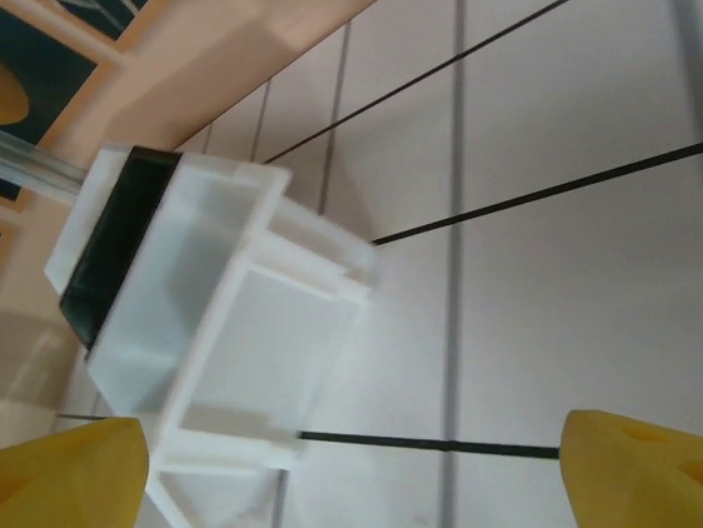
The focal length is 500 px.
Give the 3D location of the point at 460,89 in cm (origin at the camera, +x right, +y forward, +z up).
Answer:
(5.7, 25.9, 9.2)

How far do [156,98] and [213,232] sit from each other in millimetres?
277

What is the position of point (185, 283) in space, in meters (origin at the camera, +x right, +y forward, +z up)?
(-0.102, 0.300, -0.012)

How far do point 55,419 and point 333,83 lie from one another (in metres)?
0.485

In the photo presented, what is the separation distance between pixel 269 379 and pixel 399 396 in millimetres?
62

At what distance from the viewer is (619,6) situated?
8.22 inches

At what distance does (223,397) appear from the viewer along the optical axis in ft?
0.720

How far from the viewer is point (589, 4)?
0.220m

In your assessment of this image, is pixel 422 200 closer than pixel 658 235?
No

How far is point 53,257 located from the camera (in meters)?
0.470

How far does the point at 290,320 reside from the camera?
0.231 metres

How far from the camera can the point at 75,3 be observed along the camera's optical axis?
393 mm

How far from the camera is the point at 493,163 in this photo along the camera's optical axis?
0.747 feet

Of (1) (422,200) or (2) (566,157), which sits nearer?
(2) (566,157)

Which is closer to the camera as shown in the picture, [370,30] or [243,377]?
[243,377]

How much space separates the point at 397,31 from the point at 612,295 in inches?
9.05

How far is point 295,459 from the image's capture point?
24.9 centimetres

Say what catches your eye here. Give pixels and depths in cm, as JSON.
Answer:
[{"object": "white bin", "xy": [242, 330], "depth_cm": 21.6}, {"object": "black bin", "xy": [116, 242], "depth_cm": 38.7}]
